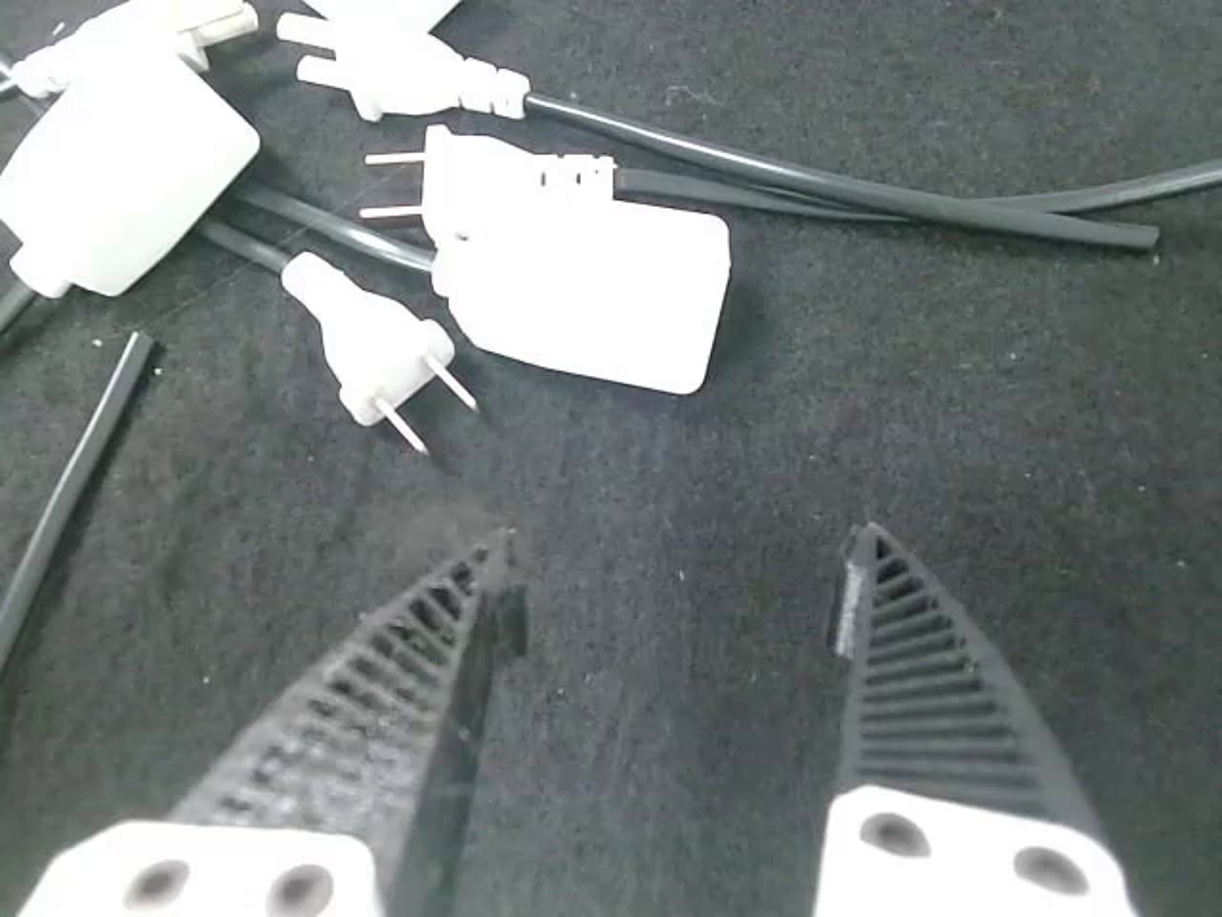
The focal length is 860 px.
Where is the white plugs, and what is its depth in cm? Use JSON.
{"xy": [363, 344], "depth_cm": 17.3}
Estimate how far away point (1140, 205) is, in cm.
17.3
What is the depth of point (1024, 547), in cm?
15.8
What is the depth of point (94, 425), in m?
0.18
